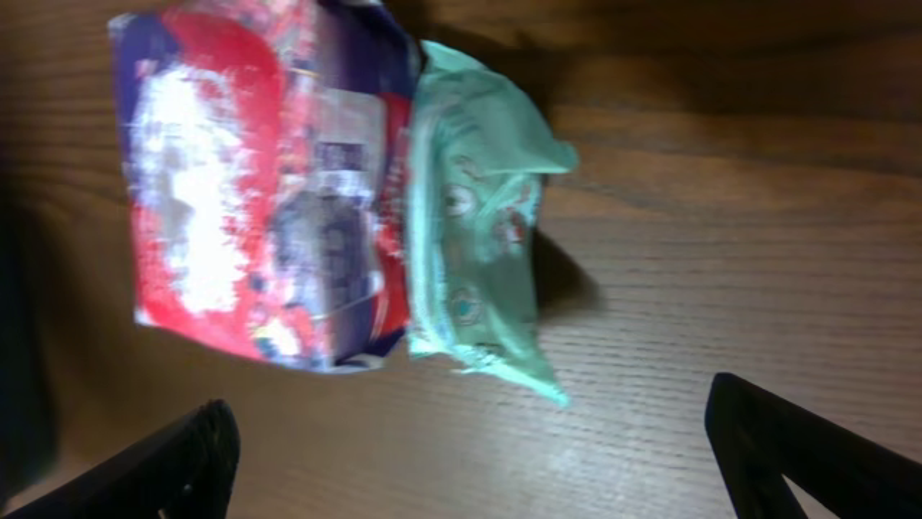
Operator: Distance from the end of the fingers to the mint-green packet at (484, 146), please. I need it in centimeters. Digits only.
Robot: 8
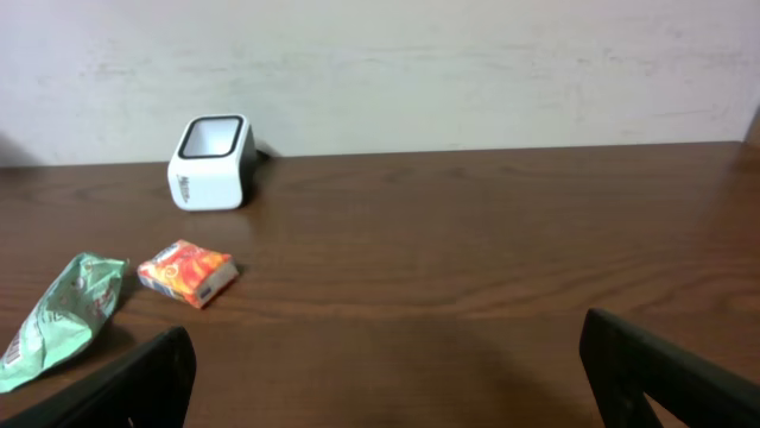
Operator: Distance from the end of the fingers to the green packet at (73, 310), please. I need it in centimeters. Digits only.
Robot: 31
